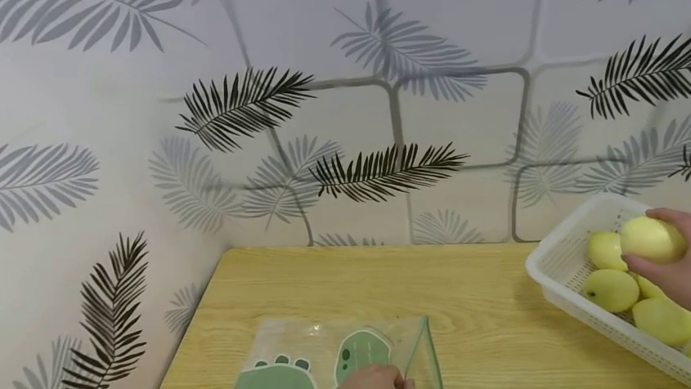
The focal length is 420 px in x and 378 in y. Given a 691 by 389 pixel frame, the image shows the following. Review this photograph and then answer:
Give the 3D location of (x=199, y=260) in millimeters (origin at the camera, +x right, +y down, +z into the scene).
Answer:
(-272, 138, 834)

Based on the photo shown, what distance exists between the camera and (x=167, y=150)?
0.708 meters

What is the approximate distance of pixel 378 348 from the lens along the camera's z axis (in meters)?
0.634

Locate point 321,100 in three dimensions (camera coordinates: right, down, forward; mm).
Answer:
(-34, -153, 622)

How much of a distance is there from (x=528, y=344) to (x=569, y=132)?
0.374 meters

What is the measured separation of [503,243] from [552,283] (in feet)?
0.675

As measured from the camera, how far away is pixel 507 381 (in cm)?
60.4

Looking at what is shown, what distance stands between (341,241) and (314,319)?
0.620 feet

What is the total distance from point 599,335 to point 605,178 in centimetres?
28.6

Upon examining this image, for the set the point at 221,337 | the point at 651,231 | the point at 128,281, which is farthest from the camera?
the point at 221,337

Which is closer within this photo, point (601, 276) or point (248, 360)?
point (601, 276)

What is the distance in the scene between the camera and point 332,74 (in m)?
0.593

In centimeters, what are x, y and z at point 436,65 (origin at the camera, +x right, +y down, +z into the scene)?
(12.6, -19.8, 57.0)

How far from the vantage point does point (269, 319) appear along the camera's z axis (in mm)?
762

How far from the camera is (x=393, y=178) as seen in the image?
2.424ft

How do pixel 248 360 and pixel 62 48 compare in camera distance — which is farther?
pixel 248 360

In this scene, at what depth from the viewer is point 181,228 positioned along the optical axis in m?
0.770

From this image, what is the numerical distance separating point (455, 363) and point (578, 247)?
308mm

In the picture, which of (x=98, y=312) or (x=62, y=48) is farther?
(x=98, y=312)

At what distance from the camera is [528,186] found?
0.724m

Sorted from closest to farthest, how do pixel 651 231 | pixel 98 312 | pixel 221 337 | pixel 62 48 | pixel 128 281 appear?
pixel 651 231 → pixel 62 48 → pixel 98 312 → pixel 128 281 → pixel 221 337

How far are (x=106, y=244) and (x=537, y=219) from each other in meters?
0.706

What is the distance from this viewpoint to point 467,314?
69.3 cm
